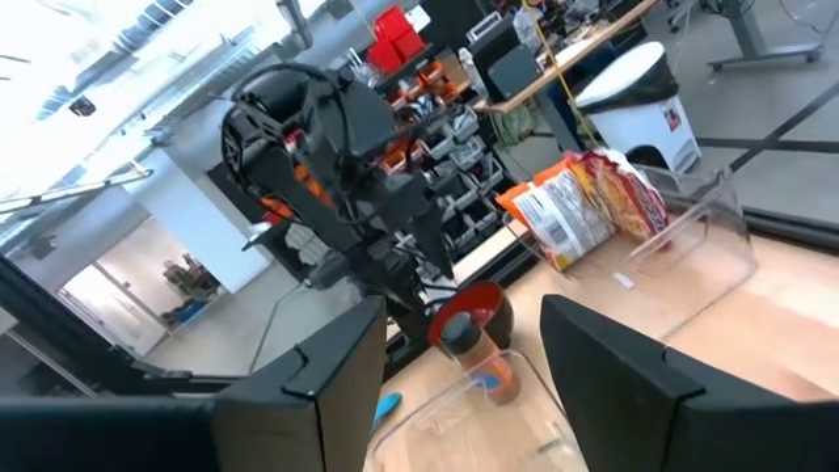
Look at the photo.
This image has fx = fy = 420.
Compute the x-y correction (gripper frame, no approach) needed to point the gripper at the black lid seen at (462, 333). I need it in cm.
3.1 right, then 19.1 down
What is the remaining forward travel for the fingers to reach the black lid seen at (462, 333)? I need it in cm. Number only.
28.1
